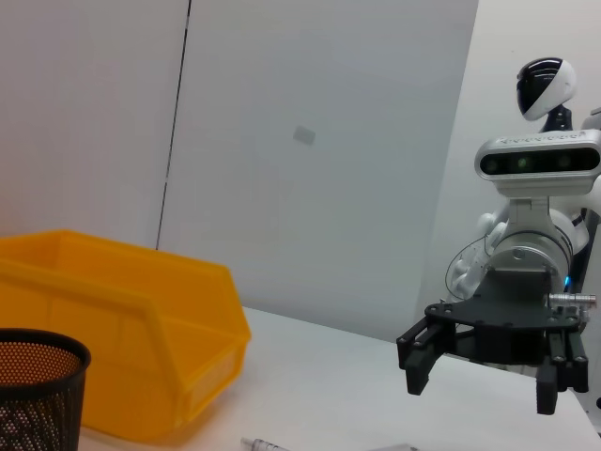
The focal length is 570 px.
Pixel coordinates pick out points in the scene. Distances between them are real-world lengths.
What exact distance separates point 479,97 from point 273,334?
190.8 cm

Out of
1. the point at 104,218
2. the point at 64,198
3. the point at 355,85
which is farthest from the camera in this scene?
the point at 355,85

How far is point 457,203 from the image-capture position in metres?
2.37

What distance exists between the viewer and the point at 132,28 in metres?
0.70

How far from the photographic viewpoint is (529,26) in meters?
2.31

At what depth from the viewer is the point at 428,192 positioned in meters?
0.82

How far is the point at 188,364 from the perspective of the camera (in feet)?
1.77

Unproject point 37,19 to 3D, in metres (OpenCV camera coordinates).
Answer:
(-0.243, -0.197, 0.546)

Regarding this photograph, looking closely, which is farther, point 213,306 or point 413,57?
point 413,57

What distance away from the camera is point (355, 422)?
540mm

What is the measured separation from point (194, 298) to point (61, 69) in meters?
0.27

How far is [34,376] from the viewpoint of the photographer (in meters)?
0.36

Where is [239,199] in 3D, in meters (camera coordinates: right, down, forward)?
(-0.082, -0.043, 0.858)

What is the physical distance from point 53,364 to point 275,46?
0.59 m

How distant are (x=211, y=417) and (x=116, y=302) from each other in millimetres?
151

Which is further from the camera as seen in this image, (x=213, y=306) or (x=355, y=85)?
(x=355, y=85)

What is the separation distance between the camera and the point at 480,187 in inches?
92.25

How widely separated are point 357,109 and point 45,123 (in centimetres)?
41.9

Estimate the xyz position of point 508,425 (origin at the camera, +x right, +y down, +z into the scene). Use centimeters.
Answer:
(22.0, 20.3, 59.4)

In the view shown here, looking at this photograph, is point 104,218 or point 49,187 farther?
point 104,218

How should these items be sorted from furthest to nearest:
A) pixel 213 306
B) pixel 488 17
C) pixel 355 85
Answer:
pixel 488 17, pixel 355 85, pixel 213 306

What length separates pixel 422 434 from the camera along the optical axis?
53.9cm

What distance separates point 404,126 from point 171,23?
13.98 inches
